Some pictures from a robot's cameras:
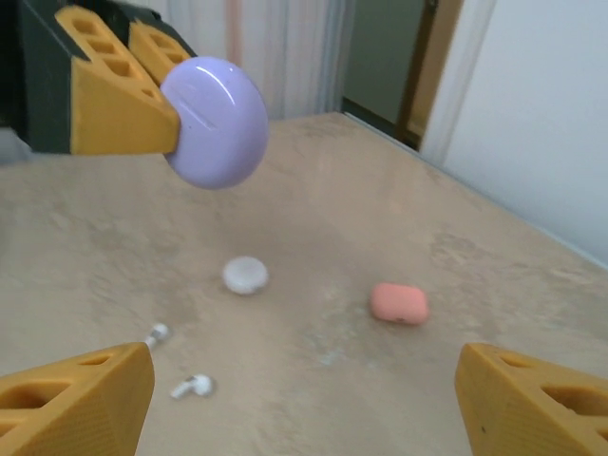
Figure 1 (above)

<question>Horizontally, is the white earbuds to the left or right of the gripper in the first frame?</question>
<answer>Left.</answer>
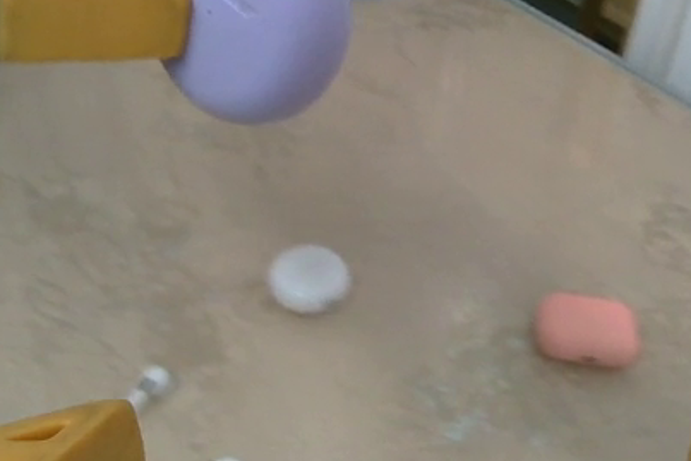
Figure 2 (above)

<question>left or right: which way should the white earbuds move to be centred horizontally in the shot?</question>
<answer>Right.</answer>
